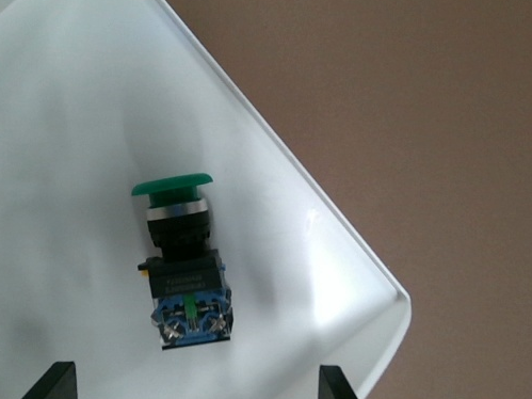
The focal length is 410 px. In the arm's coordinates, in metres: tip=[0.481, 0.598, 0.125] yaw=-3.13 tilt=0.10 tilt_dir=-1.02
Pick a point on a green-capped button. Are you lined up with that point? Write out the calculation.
Green-capped button: pixel (183, 266)
Spot straight below the gripper: (208, 349)
Offset right in the image ≈ -0.011 m
Offset up in the image ≈ 0.040 m
Image right, in the arm's axes = (cos(yaw), sin(yaw)) = (cos(-3.13), sin(-3.13)) = (-1.000, -0.012)
Image up, in the arm's axes = (-sin(yaw), cos(yaw)) = (0.012, -1.000)
Move = offset right × image right + offset up × image up = -0.011 × (-1.000, -0.012) + 0.040 × (0.012, -1.000) = (0.011, -0.040) m
New position = tip + move = (0.481, 0.598) + (0.011, -0.040) = (0.492, 0.558) m
Length of the move = √(0.011² + (-0.040)²) = 0.041 m
Lined up (within 0.02 m)? 0.041 ≥ 0.02, so no
